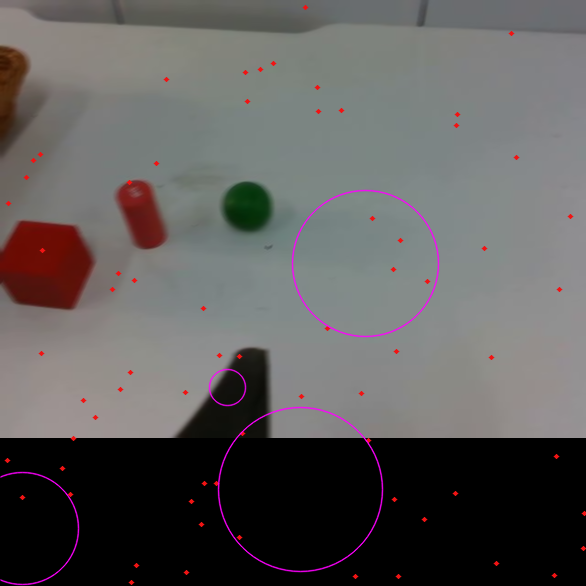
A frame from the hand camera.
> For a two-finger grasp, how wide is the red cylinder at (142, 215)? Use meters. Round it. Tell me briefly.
Looks like 0.03 m.
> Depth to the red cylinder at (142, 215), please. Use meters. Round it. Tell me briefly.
I'd say 0.46 m.
